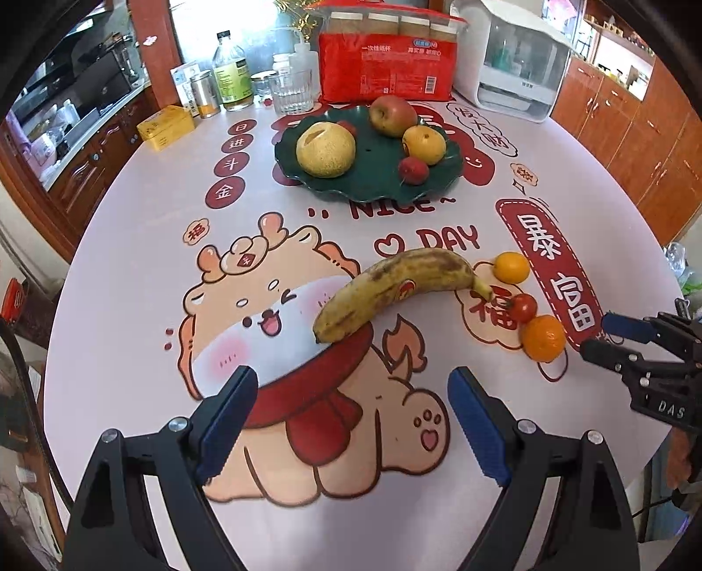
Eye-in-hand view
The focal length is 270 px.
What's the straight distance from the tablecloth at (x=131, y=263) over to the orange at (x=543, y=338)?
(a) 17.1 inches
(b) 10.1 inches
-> (a) 17.1 inches
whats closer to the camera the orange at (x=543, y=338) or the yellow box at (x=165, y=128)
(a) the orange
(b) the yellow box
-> (a) the orange
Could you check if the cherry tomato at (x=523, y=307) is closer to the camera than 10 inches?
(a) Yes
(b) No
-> (a) Yes
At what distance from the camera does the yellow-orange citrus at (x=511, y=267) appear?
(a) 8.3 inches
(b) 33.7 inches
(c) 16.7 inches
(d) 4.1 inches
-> (a) 8.3 inches
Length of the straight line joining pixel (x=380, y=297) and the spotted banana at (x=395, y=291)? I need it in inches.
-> 0.5 inches
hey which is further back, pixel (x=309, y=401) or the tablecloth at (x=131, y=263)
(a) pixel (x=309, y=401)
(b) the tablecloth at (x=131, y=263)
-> (b) the tablecloth at (x=131, y=263)
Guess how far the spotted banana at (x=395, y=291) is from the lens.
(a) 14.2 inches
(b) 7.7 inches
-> (b) 7.7 inches
